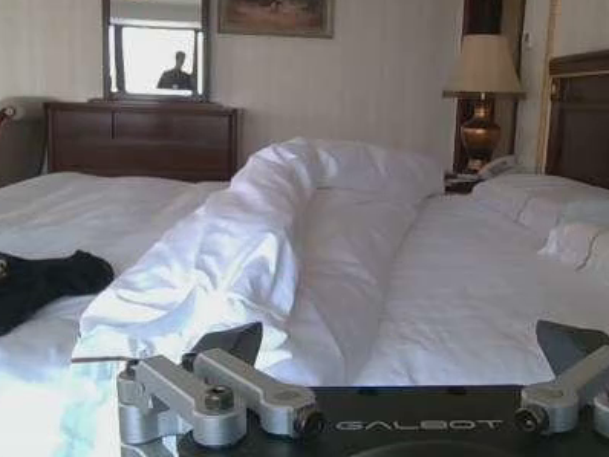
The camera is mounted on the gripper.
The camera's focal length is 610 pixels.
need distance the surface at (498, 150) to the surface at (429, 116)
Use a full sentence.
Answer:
The real-world distance between the surface at (498, 150) and the surface at (429, 116) is approximately 1.17 metres.
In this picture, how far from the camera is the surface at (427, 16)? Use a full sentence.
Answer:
Relative to the camera, the surface at (427, 16) sits at a depth of 4.16 metres.
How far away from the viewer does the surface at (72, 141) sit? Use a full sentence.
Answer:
The distance from the camera to the surface at (72, 141) is 3.82 metres.
